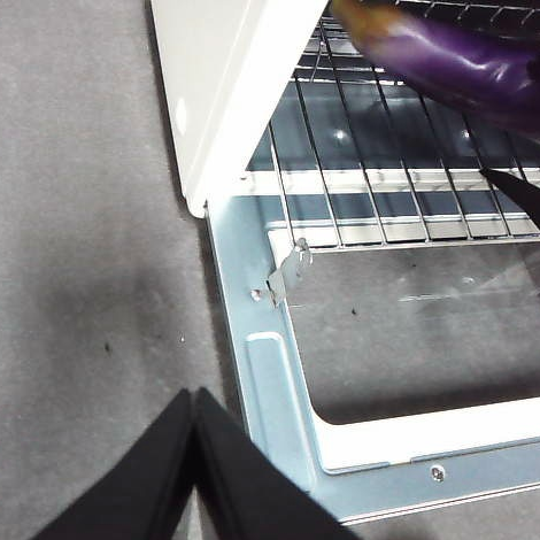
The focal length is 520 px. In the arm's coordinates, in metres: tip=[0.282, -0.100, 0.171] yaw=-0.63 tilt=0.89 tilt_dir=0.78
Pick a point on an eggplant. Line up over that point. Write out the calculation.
Eggplant: pixel (462, 63)
Going straight down, the gripper lands at: (140, 489)
Error right in the picture: about 0.124 m
Error up in the picture: about 0.164 m
Picture right, in the arm's axes = (cos(yaw), sin(yaw)) = (cos(-0.63), sin(-0.63)) = (0.808, -0.589)
Picture up, in the arm's axes = (-sin(yaw), cos(yaw)) = (0.589, 0.808)
Move = error right * picture right + error up * picture up = 0.124 * (0.808, -0.589) + 0.164 * (0.589, 0.808) = (0.197, 0.059) m
Goal = tip + move = (0.282, -0.100) + (0.197, 0.059) = (0.479, -0.041) m
Length of the move = sqrt(0.197^2 + 0.059^2) = 0.206 m
Already lined up (within 0.02 m)? 0.206 >= 0.02, so no
